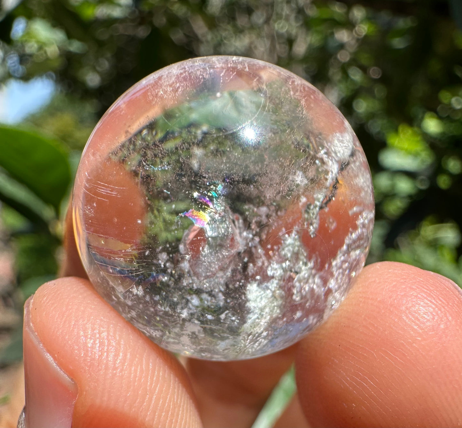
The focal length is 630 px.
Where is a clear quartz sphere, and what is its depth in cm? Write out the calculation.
Pixel: (223, 206)
Edge pixels: (195, 58), (251, 356)
Size in the image = √((251 - 195)² + (356 - 58)²) = 303 px
Physical size ≈ 3.0 cm
Distance from the camera = focal length × physical size / size in the image = 630 × 3.0 / 303 = 6.2 cm
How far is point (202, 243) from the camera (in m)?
0.061
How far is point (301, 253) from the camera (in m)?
0.062
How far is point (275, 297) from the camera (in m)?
0.063
